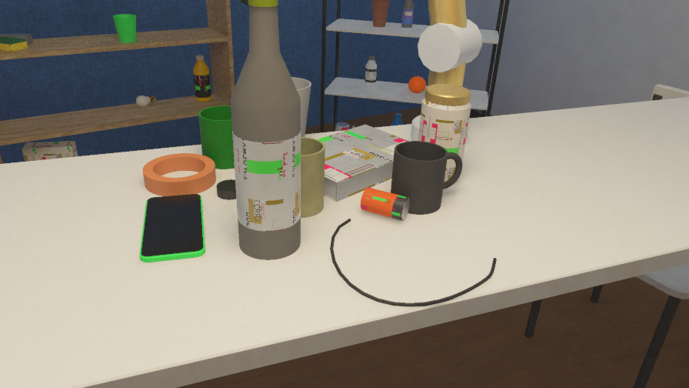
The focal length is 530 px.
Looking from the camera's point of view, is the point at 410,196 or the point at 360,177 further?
the point at 360,177

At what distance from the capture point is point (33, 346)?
0.496 m

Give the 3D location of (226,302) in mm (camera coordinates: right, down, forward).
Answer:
(-124, 115, 563)

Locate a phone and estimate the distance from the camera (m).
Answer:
[172, 229], 0.674 m

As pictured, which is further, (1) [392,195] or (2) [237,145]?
(1) [392,195]

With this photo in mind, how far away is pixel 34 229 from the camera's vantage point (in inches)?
26.59

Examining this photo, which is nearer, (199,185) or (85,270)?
(85,270)

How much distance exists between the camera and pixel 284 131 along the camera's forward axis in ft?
1.871

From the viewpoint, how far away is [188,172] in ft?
2.767

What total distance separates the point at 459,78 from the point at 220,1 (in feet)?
4.629

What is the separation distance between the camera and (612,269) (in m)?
0.660

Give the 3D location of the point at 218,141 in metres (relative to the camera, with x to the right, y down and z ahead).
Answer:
(-0.198, -0.082, 0.835)

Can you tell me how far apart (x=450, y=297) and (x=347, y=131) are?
0.442 meters

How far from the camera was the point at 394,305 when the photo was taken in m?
0.567

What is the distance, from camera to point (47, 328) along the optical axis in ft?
1.701

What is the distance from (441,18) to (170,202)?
529 mm

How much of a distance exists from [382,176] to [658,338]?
110.0 cm

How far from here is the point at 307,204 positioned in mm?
721

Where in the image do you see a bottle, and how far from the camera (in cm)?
(267, 143), 56.8 cm
